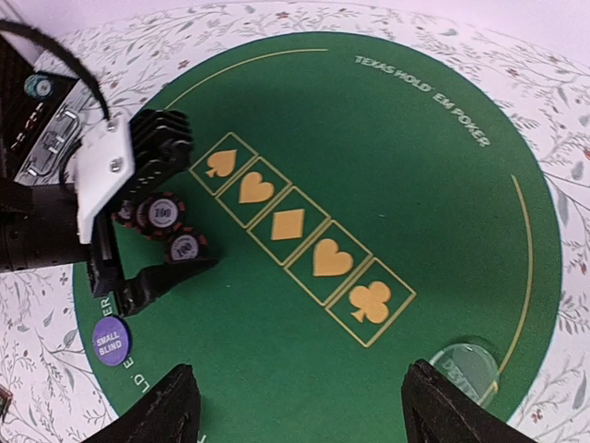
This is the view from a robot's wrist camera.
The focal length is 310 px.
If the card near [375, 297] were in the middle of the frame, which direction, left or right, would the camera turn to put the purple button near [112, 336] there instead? left
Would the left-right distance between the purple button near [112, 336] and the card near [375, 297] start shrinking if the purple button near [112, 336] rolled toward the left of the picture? no
